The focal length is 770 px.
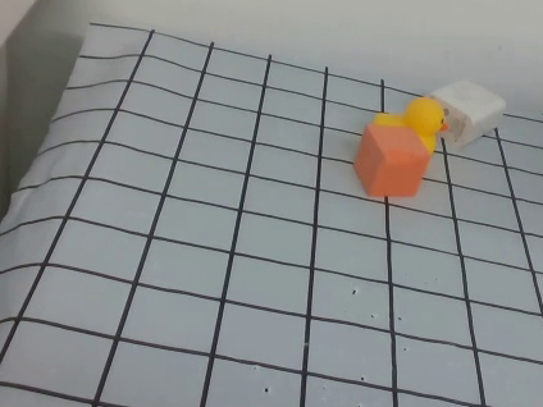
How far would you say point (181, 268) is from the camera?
1.442 ft

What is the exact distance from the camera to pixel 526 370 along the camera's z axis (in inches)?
16.89

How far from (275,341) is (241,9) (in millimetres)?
341

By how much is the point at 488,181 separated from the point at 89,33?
0.34m

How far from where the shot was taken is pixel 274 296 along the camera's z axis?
437mm

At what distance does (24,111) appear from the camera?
2.379ft

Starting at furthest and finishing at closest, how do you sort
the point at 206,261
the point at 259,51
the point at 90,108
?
the point at 259,51 → the point at 90,108 → the point at 206,261

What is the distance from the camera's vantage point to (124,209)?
0.47 m

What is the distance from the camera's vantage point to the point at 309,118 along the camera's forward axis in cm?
59.7

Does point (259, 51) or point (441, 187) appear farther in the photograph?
point (259, 51)

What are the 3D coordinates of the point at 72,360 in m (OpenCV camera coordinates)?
(-0.095, 0.076, 0.374)

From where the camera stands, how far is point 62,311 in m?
0.40

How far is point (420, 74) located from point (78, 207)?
348 mm

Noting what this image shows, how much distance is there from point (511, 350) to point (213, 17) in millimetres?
377

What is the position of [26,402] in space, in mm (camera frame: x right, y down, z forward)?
(-110, 90, 351)

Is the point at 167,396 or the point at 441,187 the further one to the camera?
the point at 441,187

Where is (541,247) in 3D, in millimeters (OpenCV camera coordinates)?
(185, 30, 526)

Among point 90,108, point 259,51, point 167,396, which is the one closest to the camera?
point 167,396

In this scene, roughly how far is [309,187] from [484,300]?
0.455 ft

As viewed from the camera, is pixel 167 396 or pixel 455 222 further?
pixel 455 222

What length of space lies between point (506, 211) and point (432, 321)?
5.70 inches

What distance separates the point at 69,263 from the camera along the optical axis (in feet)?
1.39

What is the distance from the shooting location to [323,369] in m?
0.40
